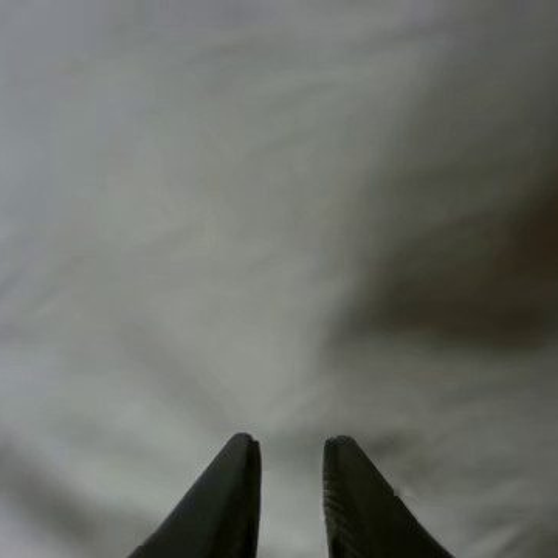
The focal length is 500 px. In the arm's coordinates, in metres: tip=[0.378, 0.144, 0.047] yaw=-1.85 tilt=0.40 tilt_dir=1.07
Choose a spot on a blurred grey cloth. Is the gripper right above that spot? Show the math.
Blurred grey cloth: pixel (109, 233)
Going straight down, the gripper lands at: (362, 343)
Offset right in the picture: about -0.087 m
Offset up in the picture: about 0.022 m
Picture right, in the arm's axes = (cos(yaw), sin(yaw)) = (cos(-1.85), sin(-1.85)) = (-0.276, -0.961)
Picture up, in the arm's axes = (-sin(yaw), cos(yaw)) = (0.961, -0.276)
Move = offset right * picture right + offset up * picture up = -0.087 * (-0.276, -0.961) + 0.022 * (0.961, -0.276) = (0.045, 0.078) m
New position = tip + move = (0.378, 0.144) + (0.045, 0.078) = (0.423, 0.222) m
Distance to move = sqrt(0.045^2 + 0.078^2) = 0.090 m
Lined up (within 0.02 m)? 0.090 >= 0.02, so no
